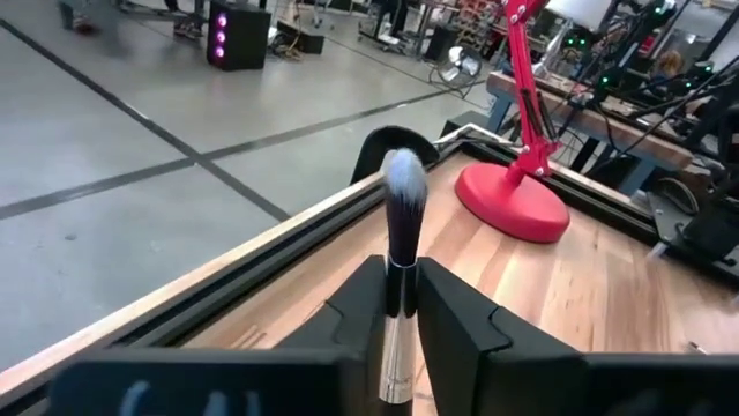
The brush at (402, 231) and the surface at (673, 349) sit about 15 inches from each other.
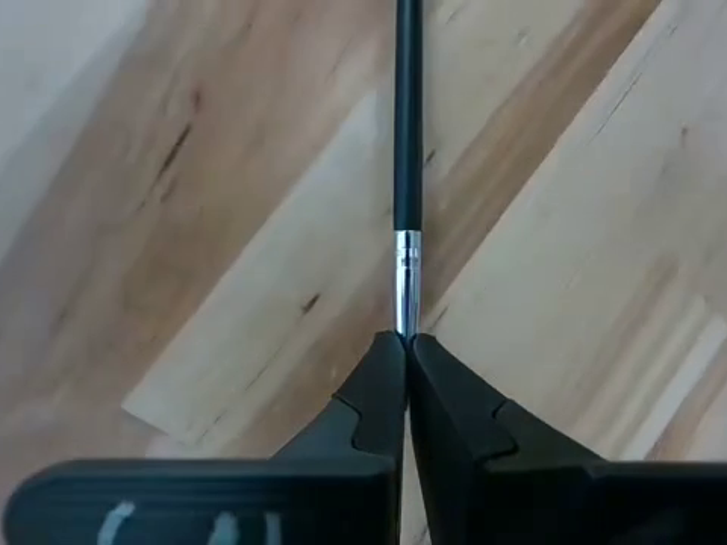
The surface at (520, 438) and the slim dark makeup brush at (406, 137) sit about 3 inches from each other.
